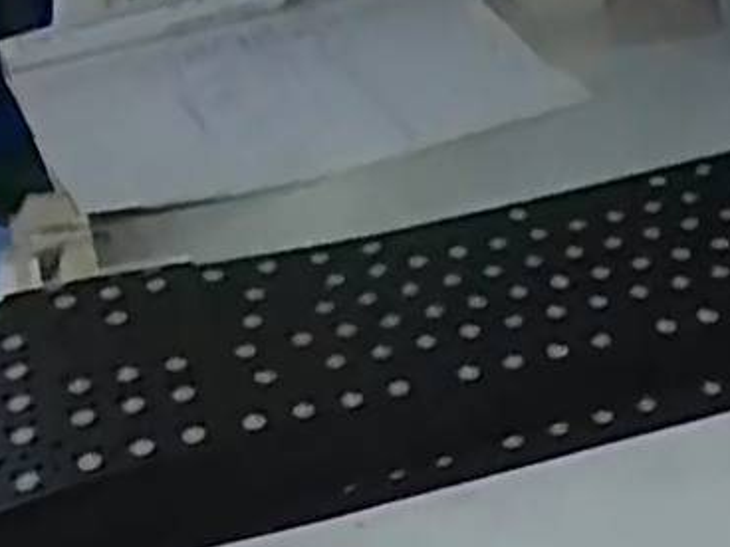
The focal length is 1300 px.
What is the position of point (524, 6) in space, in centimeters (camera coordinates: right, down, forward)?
(11.3, -18.9, 92.1)

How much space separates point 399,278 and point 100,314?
0.13 metres

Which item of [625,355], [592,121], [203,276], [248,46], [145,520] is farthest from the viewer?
[248,46]

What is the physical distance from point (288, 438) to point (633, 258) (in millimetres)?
182

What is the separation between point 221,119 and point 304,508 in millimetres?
386

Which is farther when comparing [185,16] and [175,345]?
[185,16]

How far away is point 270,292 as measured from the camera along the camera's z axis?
56.3cm

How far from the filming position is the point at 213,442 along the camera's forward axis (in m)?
0.49

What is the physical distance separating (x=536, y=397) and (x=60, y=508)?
0.600 feet

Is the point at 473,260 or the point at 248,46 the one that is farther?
the point at 248,46

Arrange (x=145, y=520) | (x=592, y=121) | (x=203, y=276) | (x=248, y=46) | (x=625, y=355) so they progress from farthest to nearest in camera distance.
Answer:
(x=248, y=46) → (x=592, y=121) → (x=203, y=276) → (x=625, y=355) → (x=145, y=520)

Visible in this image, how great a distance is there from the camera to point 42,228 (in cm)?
60.3

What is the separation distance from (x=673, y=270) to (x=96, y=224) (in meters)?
0.28

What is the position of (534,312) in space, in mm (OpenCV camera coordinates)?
(72, 16, 545)

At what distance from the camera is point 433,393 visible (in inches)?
20.02

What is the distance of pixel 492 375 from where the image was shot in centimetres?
51.3

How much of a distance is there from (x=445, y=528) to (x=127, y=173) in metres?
0.43

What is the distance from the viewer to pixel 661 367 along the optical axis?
52.1 cm

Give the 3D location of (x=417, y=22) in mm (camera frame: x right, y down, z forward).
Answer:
(34, -160, 835)

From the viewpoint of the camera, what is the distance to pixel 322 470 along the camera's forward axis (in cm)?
48.0

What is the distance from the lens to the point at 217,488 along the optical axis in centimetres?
47.3

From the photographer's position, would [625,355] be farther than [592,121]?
No

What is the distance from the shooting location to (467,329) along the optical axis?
1.763 feet
